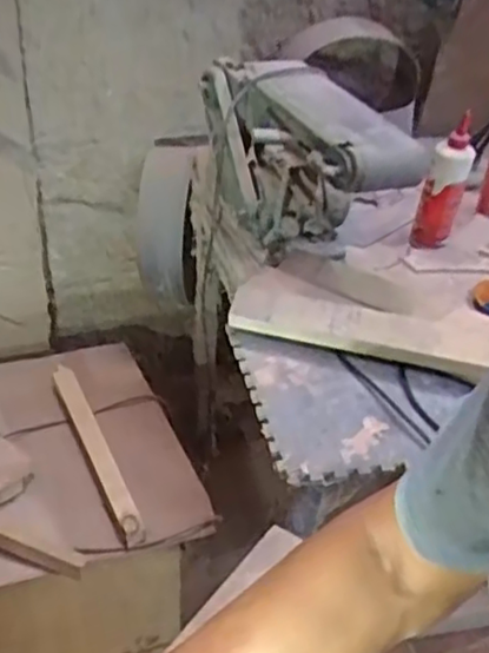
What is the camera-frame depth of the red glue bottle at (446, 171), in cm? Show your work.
Edge pixels: (469, 110), (423, 248)
Real size across the line of sight ≈ 24.6 cm
Size in pixels = √((469 - 423)² + (248 - 110)²) = 145 px
Focal length ≈ 770 px
Distance = focal length × real size / size in pixels = 770 × 24.6 / 145 = 130.6 cm
